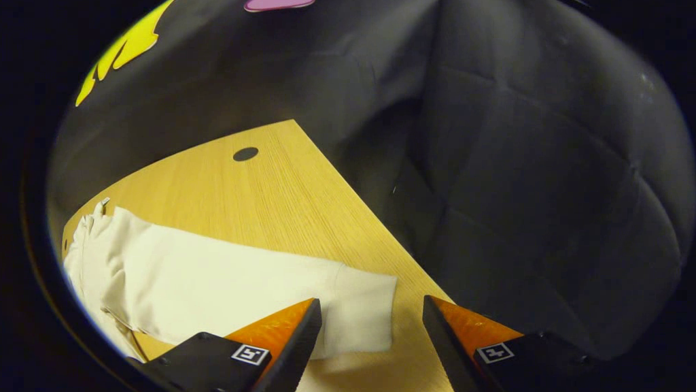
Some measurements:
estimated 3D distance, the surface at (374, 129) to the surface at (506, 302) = 632 mm.
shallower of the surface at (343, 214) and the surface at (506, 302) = The surface at (343, 214).
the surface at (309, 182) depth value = 282 mm.
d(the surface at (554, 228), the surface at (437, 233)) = 285 mm.
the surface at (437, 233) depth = 490 mm.
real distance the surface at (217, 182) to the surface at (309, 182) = 149 mm.
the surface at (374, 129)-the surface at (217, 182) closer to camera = The surface at (217, 182).
